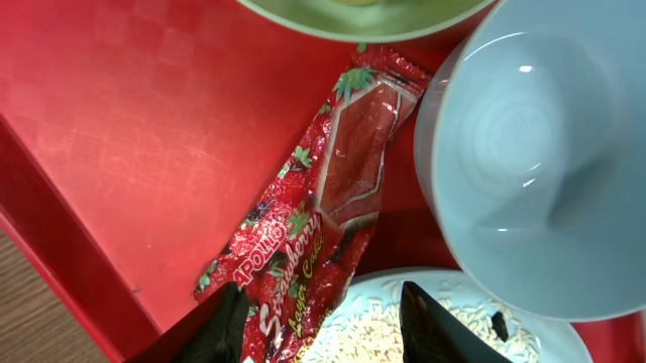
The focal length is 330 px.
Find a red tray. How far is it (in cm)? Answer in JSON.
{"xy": [165, 91], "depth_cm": 13.2}
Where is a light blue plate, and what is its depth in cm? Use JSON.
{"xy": [375, 286], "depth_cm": 15.2}
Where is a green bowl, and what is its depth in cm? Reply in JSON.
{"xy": [429, 14], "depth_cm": 9.7}
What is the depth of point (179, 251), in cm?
14.8
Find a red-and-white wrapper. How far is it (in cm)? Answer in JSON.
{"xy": [290, 256], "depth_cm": 14.1}
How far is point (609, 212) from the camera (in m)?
0.144
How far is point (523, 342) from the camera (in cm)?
16.5
